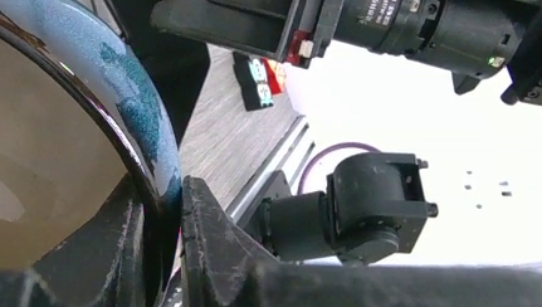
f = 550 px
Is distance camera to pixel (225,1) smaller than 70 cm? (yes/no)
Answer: yes
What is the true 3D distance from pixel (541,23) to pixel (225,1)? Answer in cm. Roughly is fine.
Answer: Straight line: 18 cm.
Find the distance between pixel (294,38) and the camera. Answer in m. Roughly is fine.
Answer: Approximately 0.31 m.
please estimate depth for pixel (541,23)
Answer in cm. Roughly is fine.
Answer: About 34 cm.
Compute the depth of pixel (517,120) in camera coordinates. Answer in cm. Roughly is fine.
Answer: That's 77 cm.
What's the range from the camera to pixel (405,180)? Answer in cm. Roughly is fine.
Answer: Approximately 50 cm.
